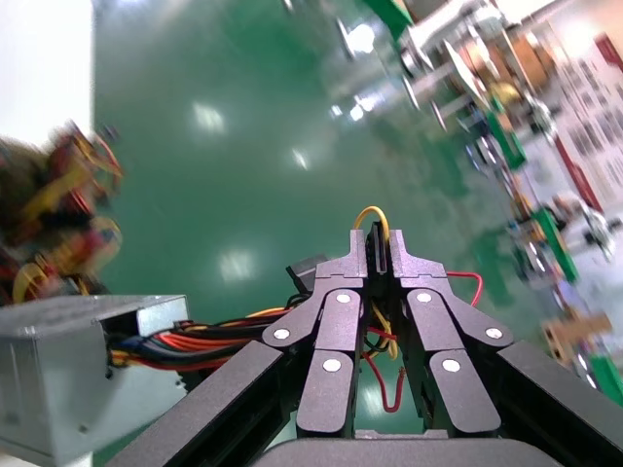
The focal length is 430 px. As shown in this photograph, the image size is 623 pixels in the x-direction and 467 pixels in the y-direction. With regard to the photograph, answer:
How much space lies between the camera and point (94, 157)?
17.38 inches

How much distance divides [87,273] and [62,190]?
88mm

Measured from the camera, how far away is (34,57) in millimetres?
733

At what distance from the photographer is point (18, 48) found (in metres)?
0.719

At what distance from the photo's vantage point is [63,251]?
0.395 meters

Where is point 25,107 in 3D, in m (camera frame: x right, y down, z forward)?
(-0.434, -0.192, 0.686)

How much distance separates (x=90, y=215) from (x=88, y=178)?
40mm

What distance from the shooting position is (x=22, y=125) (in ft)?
2.199

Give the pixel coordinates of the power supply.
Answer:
(30, 379)

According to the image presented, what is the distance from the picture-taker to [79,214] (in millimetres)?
421

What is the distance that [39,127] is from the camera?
68.7cm

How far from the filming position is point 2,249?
1.252 feet

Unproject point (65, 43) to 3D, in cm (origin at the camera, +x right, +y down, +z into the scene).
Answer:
(-43.2, -33.6, 78.9)

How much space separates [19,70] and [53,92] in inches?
1.96
